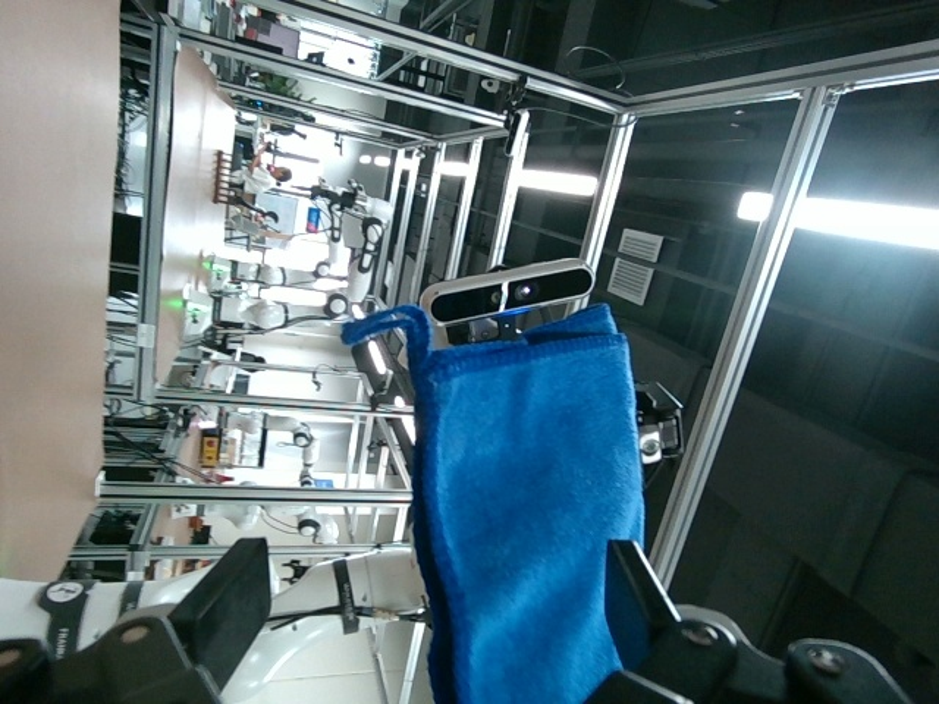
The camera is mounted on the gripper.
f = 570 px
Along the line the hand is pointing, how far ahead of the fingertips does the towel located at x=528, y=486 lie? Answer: Around 34 millimetres to go.
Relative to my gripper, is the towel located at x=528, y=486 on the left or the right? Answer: Right, I think.
